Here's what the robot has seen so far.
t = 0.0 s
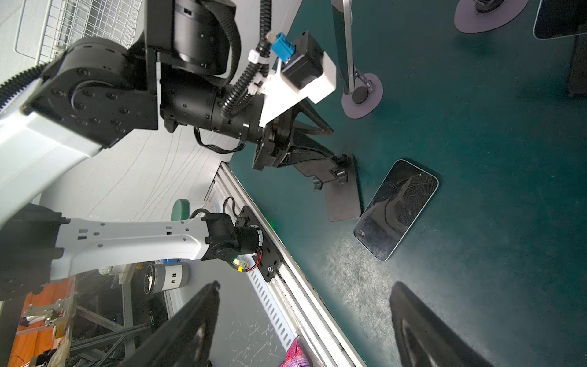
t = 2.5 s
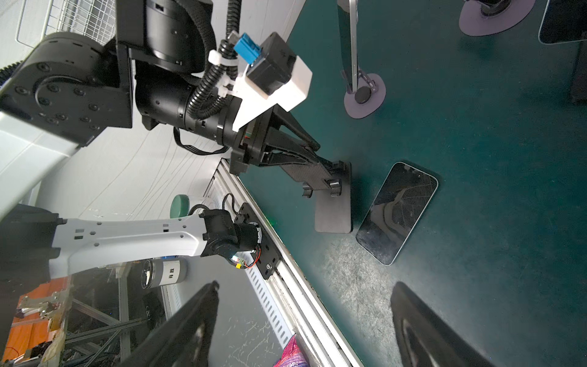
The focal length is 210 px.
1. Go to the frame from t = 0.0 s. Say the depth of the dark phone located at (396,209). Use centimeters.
Measured from the camera, the dark phone located at (396,209) is 32.3 cm away.
